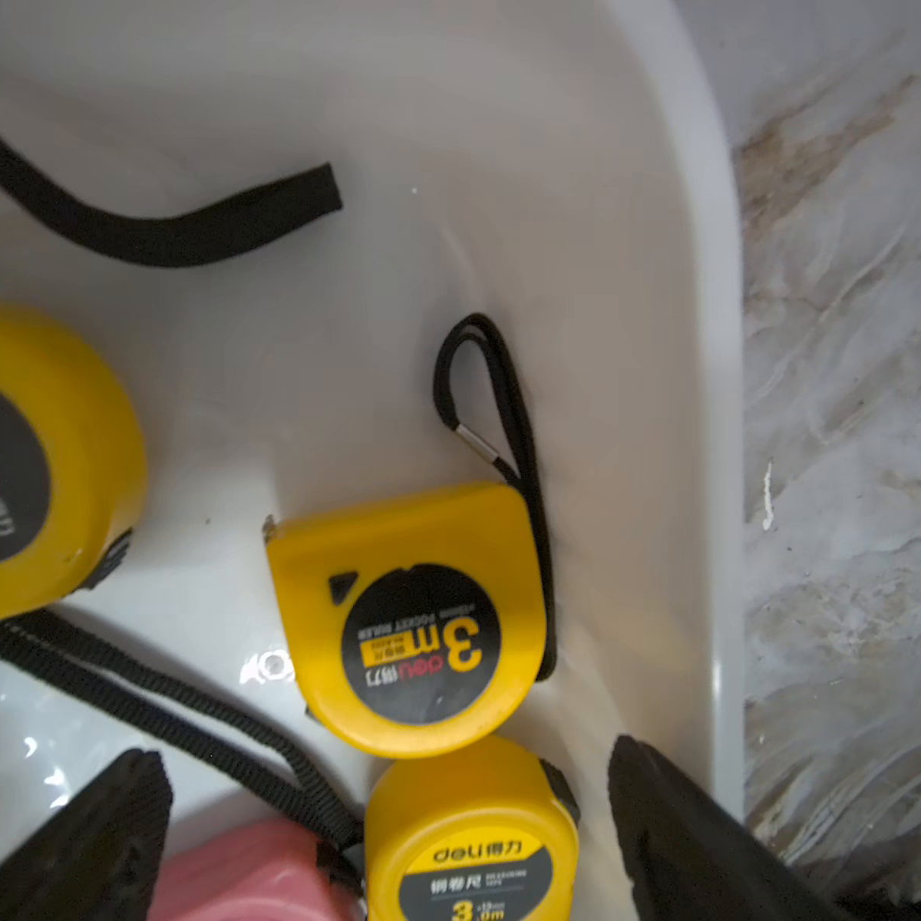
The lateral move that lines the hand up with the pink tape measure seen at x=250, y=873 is four centimetres to the left.
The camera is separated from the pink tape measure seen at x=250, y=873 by fourteen centimetres.
